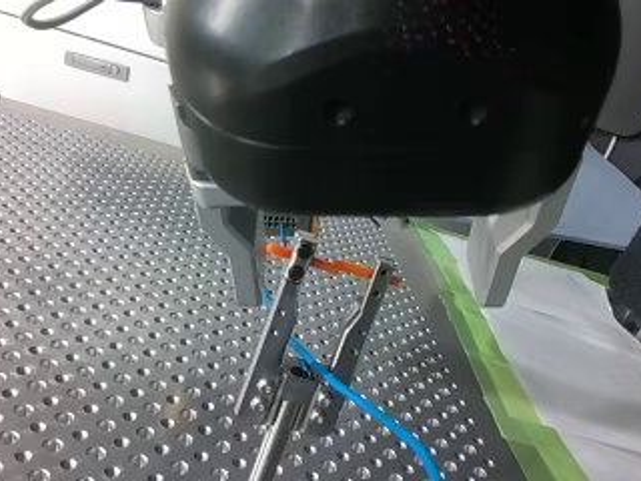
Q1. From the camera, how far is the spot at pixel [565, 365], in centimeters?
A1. The camera sees the spot at pixel [565, 365] at a depth of 57.0 cm.

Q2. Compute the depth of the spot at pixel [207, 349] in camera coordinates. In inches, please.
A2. The spot at pixel [207, 349] has a depth from the camera of 15.7 in.

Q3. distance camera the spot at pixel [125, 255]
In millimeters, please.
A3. Measured from the camera, the spot at pixel [125, 255] is 483 mm away.

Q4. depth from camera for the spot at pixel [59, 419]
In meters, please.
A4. The distance from the camera to the spot at pixel [59, 419] is 0.307 m.

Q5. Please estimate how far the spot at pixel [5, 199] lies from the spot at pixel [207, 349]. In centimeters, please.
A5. The spot at pixel [207, 349] lies at a distance from the spot at pixel [5, 199] of about 23.8 cm.

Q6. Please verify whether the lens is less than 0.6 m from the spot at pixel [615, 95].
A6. no

